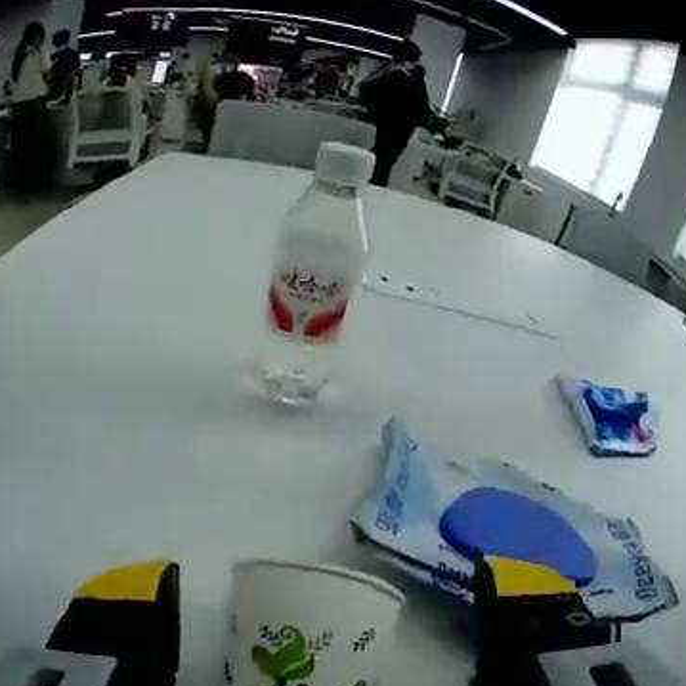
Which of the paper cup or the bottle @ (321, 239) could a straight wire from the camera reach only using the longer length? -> the bottle
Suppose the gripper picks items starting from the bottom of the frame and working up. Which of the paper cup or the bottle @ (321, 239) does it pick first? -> the paper cup
